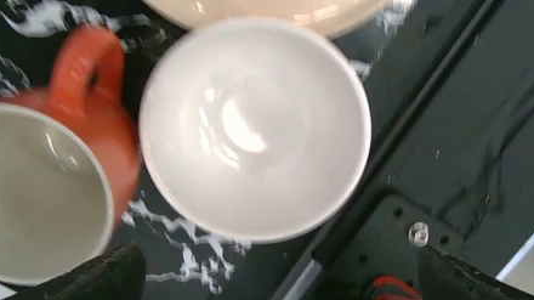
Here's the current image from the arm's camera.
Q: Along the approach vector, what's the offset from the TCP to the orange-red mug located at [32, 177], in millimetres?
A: 81 mm along the approach axis.
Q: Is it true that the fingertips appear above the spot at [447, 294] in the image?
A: Yes.
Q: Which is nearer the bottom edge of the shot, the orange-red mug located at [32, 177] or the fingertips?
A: The fingertips are closer to the bottom edge than the orange-red mug located at [32, 177].
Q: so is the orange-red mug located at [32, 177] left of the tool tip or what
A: Yes
